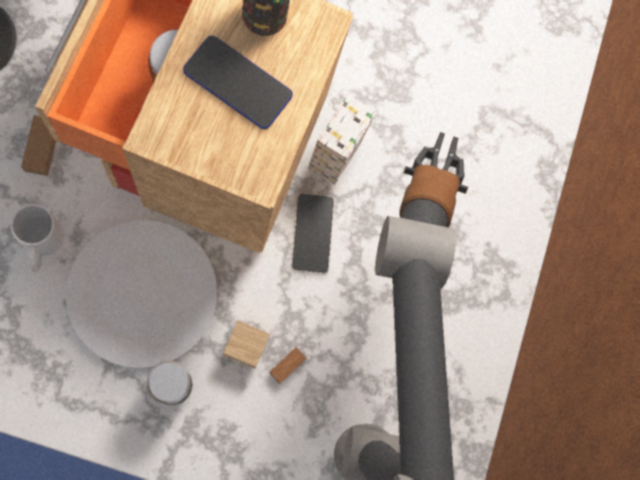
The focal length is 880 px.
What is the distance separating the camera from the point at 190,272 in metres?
1.488

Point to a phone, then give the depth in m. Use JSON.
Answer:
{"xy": [312, 234], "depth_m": 1.526}

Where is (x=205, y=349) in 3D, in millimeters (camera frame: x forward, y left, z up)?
(1474, 192, -184)

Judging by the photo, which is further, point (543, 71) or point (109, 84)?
point (543, 71)

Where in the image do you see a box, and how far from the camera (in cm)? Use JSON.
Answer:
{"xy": [341, 139], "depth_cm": 140.7}

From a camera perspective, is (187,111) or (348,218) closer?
(187,111)

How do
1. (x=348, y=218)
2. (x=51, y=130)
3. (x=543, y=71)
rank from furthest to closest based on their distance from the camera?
1. (x=543, y=71)
2. (x=348, y=218)
3. (x=51, y=130)

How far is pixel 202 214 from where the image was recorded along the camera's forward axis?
1.397 m

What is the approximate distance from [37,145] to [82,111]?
169 mm

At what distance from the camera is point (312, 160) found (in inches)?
59.25

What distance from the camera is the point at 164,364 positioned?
134.2 cm

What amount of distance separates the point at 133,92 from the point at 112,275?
0.313 metres

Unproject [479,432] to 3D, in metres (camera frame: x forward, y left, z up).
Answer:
(1.496, -0.271, -0.328)

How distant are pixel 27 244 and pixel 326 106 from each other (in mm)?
570

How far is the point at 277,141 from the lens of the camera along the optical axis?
48.16 inches

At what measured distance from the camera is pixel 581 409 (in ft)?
3.862

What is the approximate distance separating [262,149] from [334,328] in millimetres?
412

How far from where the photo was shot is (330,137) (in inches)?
55.34

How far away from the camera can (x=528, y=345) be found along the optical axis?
1.491 meters
